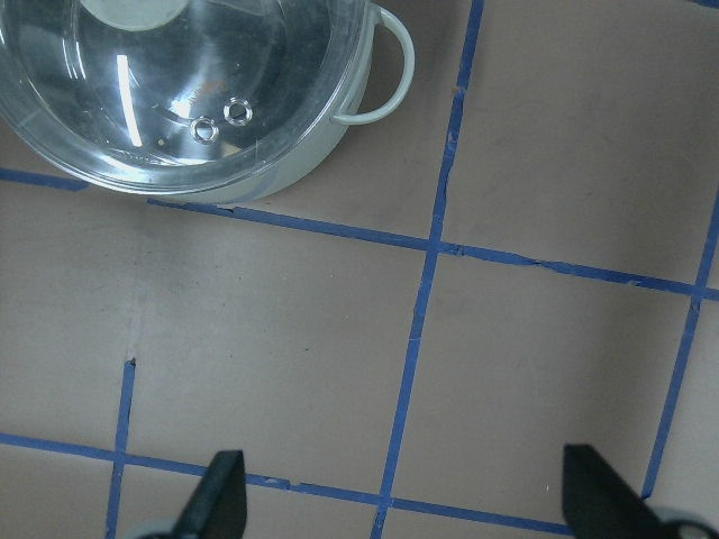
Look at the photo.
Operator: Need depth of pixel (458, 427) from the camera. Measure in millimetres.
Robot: Maybe 471 mm.
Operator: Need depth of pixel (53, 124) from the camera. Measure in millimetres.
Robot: Maybe 316 mm.
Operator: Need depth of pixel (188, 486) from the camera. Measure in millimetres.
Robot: Maybe 479 mm.
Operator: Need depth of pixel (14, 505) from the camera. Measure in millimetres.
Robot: Maybe 483 mm.
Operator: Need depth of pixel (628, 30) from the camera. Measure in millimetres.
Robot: Maybe 429 mm.
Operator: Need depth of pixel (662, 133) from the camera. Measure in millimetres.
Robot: Maybe 439 mm.
